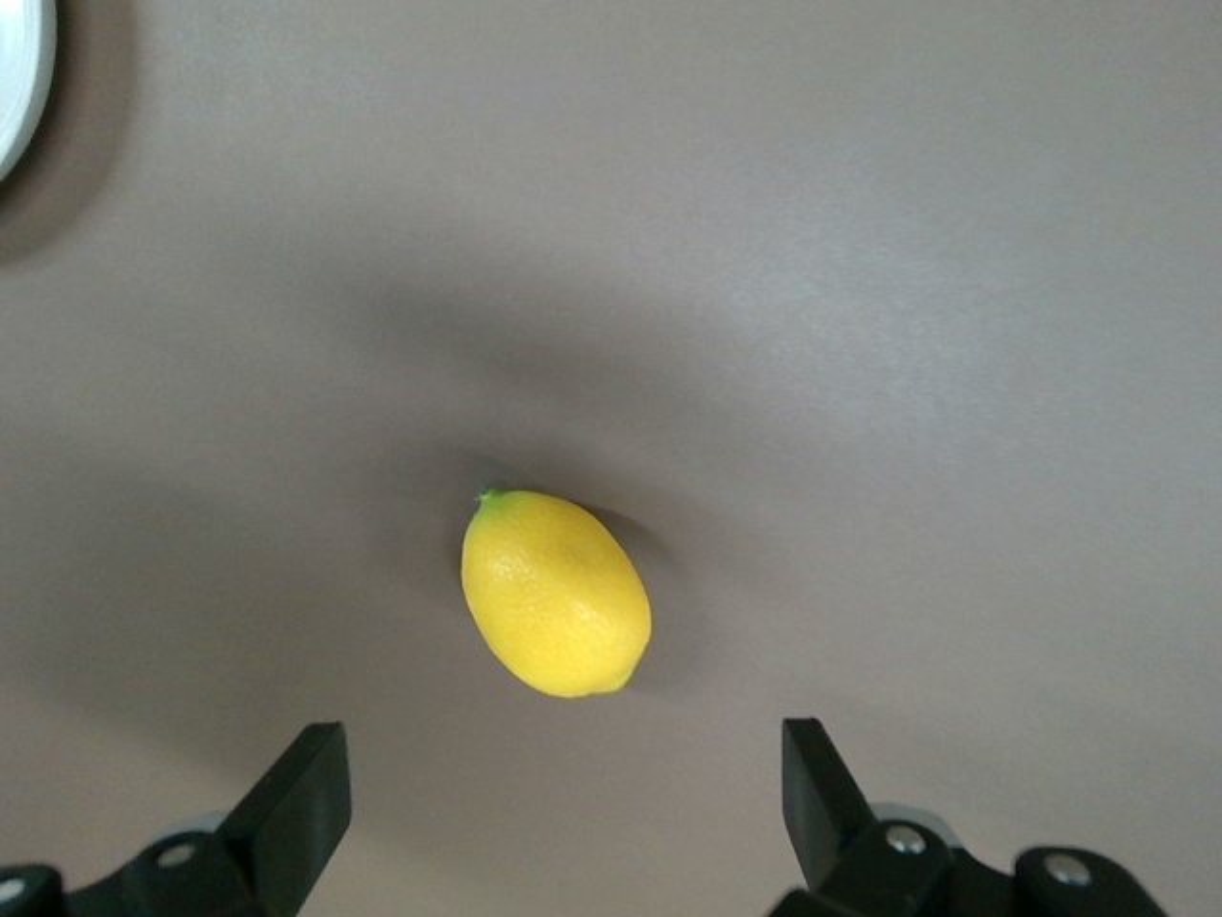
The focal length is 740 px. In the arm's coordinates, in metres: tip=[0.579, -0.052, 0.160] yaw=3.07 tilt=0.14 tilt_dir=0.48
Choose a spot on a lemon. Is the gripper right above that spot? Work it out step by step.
Lemon: pixel (558, 600)
Going straight down, the gripper lands at: (625, 550)
Offset right in the image ~ -0.022 m
Offset up in the image ~ -0.012 m
Image right, in the arm's axes = (cos(yaw), sin(yaw)) = (cos(3.07), sin(3.07)) = (-0.997, 0.072)
Image up, in the arm's axes = (-sin(yaw), cos(yaw)) = (-0.072, -0.997)
Move = offset right * image right + offset up * image up = -0.022 * (-0.997, 0.072) + (-0.012) * (-0.072, -0.997) = (0.023, 0.010) m
Goal = tip + move = (0.579, -0.052) + (0.023, 0.010) = (0.602, -0.042) m
Distance to move = sqrt(0.023**2 + 0.010**2) = 0.025 m
Lined up (within 0.02 m)? 0.025 >= 0.02, so no
